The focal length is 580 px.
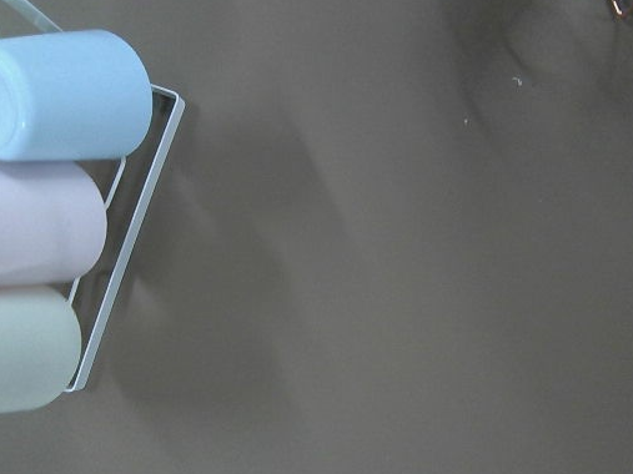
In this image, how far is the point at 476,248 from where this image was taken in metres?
0.401

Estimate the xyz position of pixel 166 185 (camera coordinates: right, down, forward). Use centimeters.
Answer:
(-11.1, -3.8, 43.8)

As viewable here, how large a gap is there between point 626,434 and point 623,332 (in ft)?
0.220

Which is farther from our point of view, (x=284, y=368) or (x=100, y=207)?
(x=284, y=368)

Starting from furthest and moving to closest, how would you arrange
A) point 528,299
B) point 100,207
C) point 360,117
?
1. point 360,117
2. point 528,299
3. point 100,207

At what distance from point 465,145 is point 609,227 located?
0.114 metres

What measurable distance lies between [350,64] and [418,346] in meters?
0.210

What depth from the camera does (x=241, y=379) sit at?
16.09 inches

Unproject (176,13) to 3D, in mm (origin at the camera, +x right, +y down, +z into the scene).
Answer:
(-107, -171, 456)

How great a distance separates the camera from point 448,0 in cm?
43.0

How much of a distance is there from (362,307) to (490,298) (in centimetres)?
8.8

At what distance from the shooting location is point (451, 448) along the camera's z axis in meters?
0.384

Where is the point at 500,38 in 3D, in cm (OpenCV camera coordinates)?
(13.2, -14.3, 42.2)

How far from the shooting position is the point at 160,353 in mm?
419

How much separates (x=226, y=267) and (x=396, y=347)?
13.4 cm

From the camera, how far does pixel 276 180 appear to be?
42.7 centimetres

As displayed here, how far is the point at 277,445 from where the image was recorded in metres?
0.399

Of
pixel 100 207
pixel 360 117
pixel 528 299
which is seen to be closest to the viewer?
pixel 100 207

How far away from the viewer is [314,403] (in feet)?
1.312

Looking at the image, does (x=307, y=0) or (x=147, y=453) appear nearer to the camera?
(x=147, y=453)

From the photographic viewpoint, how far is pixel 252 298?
416mm

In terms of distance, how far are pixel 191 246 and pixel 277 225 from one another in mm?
66

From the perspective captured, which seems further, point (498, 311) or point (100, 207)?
point (498, 311)
